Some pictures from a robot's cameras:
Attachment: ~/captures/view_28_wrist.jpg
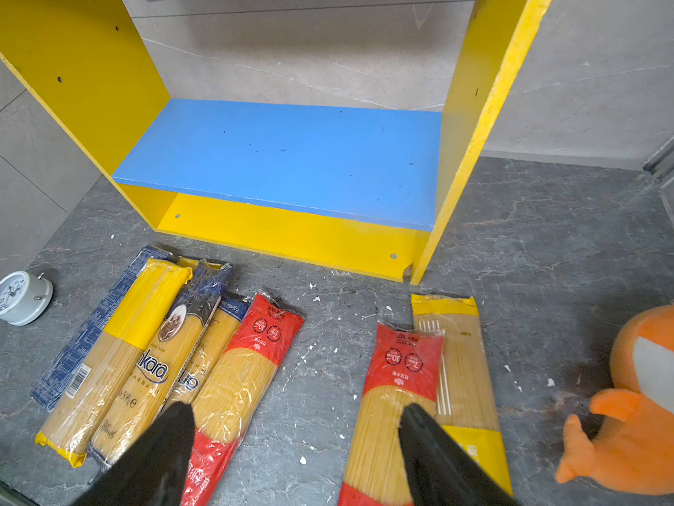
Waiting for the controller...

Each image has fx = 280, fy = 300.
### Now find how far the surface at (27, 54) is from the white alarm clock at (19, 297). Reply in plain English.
Roughly 36.7cm.

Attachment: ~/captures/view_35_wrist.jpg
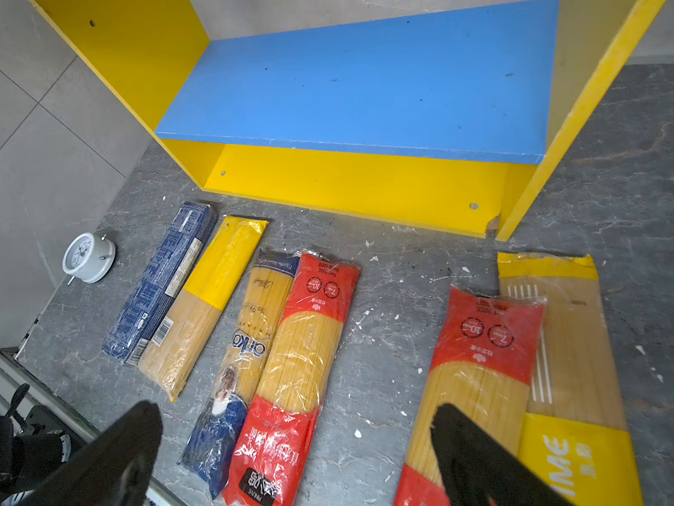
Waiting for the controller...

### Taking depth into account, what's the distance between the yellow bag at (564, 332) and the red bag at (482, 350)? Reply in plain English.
Roughly 7.9cm in a straight line.

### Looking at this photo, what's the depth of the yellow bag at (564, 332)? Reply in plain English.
Depth: 31.3cm.

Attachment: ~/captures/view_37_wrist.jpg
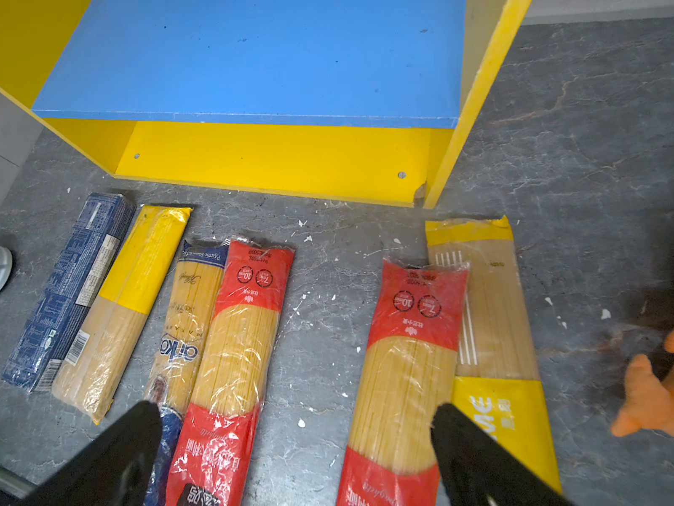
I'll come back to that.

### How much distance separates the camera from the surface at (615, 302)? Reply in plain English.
Roughly 32.8cm from the viewpoint.

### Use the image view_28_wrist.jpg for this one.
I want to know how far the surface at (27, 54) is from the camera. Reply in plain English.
The surface at (27, 54) sits about 28.2cm away.

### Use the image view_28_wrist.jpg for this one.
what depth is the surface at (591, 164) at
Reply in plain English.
59.6cm or so.

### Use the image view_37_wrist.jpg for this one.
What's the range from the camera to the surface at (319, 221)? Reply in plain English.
The camera is 38.1cm from the surface at (319, 221).

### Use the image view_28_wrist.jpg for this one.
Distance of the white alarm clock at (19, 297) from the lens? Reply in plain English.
About 40.9cm.

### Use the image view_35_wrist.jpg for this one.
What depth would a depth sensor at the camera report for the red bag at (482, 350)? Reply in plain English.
Approximately 30.7cm.

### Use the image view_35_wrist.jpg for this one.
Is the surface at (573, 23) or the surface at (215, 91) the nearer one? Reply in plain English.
The surface at (573, 23) is in front.

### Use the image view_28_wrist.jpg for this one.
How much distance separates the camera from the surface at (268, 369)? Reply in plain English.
It's about 37.7cm away.

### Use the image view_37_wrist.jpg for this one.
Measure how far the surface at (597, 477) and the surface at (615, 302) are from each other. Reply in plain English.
Somewhere around 15.2cm.

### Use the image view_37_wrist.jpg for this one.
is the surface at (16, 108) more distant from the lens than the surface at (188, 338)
yes

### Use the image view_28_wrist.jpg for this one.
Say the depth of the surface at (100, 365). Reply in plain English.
Close to 34.9cm.

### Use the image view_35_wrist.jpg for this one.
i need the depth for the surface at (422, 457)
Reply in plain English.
Roughly 29.2cm from the viewpoint.

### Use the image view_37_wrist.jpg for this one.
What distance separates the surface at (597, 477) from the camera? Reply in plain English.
Looks like 28.4cm.

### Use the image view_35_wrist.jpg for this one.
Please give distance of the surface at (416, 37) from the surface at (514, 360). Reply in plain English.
About 35.2cm.

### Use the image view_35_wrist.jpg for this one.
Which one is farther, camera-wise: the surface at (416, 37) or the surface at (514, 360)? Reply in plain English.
It's the surface at (416, 37).

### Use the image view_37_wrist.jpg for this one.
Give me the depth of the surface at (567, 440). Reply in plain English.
About 29.3cm.

